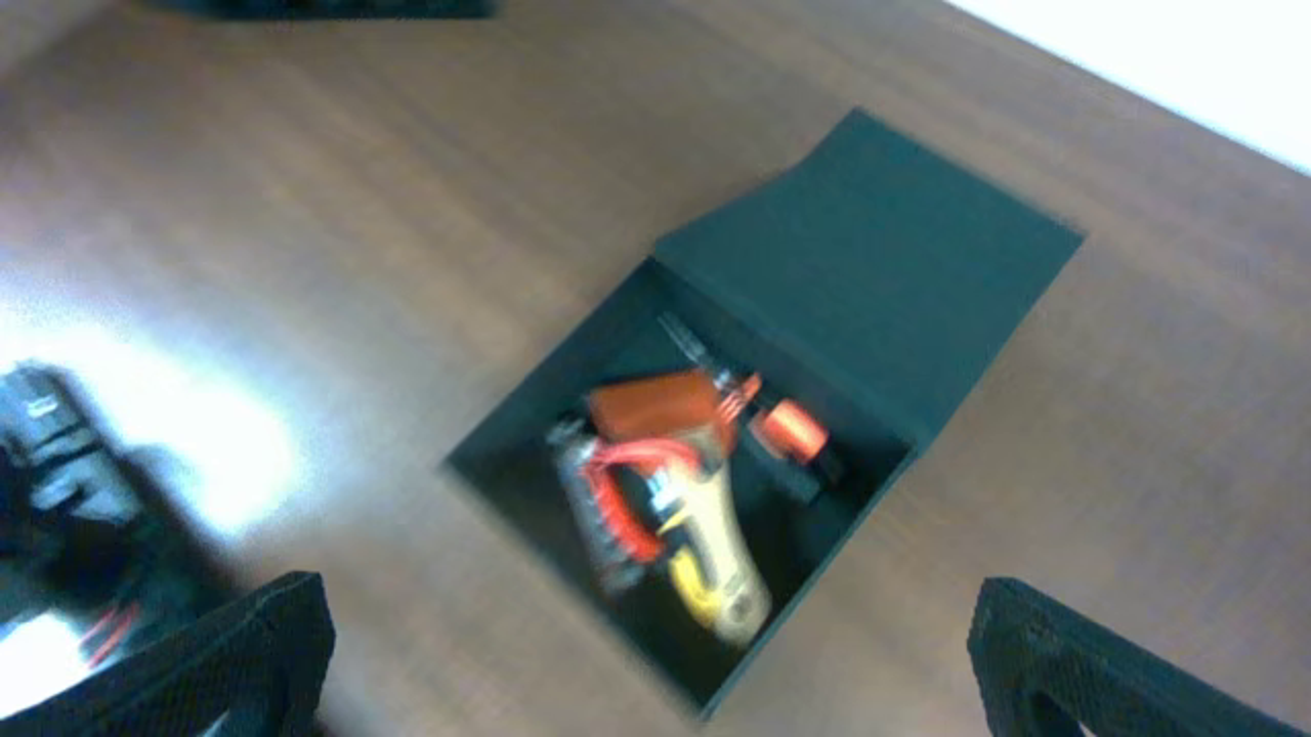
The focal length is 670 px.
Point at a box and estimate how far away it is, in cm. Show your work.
Position in the image: (857, 279)
Endpoints: (638, 271), (893, 478)
Apparent span = sqrt((893 - 638)^2 + (478 - 271)^2) = 328 px
True span: about 19.9 cm
Depth = focal length * true span / apparent span = 670 * 19.9 / 328 = 40.6 cm
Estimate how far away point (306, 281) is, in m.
0.527
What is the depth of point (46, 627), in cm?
41.5
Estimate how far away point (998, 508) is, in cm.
41.2
